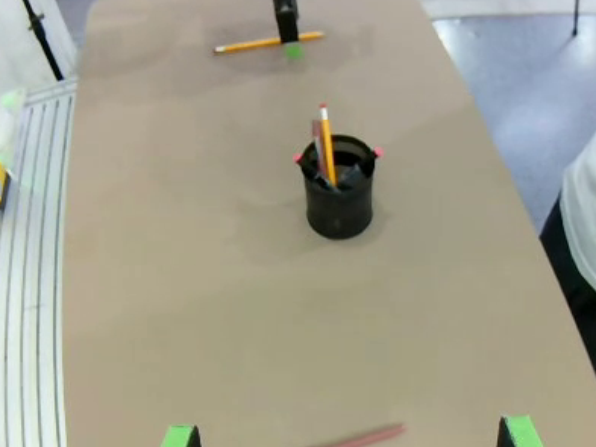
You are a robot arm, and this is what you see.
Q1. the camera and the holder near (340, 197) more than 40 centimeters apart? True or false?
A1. true

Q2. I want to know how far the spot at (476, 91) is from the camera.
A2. 209.8 centimeters

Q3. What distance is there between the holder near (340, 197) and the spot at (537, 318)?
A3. 26.7 centimeters

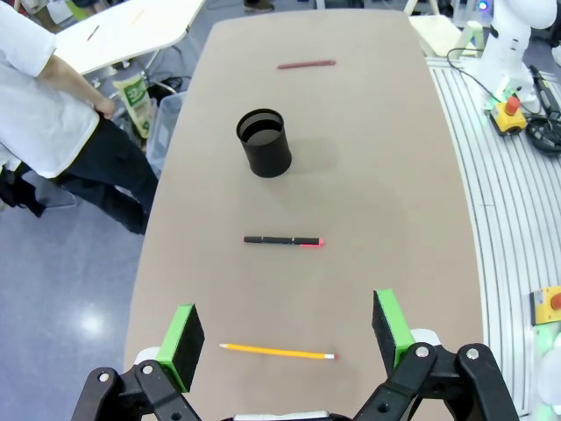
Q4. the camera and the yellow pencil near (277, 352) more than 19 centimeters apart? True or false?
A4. true

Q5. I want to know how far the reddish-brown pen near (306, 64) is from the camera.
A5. 71.1 centimeters

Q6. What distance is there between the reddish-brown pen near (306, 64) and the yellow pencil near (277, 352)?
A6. 63.4 centimeters

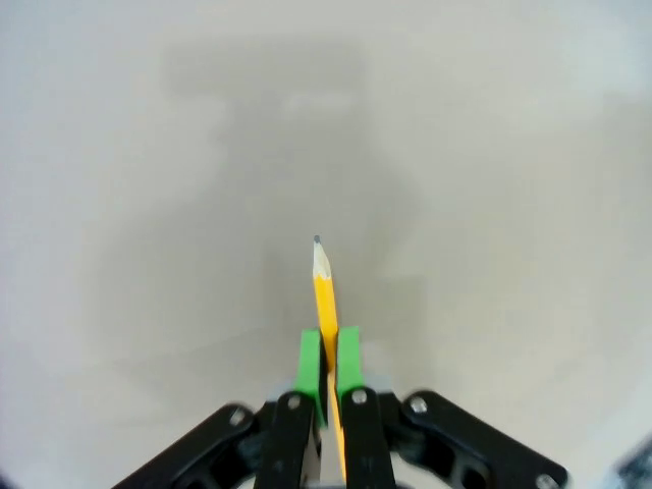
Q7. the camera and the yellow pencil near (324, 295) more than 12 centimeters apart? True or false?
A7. true

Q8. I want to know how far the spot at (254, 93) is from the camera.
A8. 13.6 centimeters

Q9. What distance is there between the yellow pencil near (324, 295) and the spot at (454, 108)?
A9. 9.9 centimeters

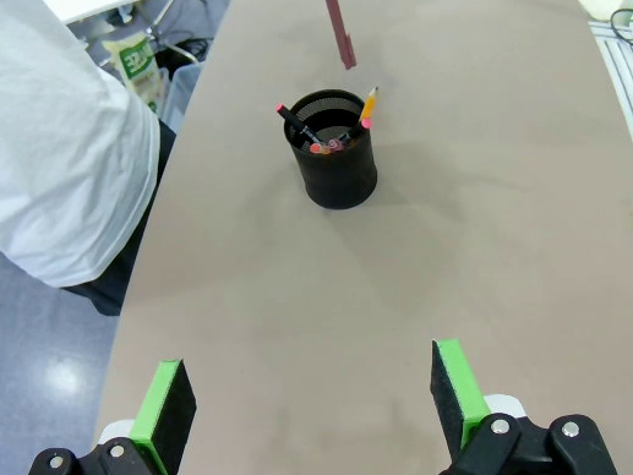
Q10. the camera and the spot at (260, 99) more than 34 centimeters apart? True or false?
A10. true

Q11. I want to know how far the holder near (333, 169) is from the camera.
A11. 42.3 centimeters

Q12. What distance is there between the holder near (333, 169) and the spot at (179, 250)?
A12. 20.8 centimeters

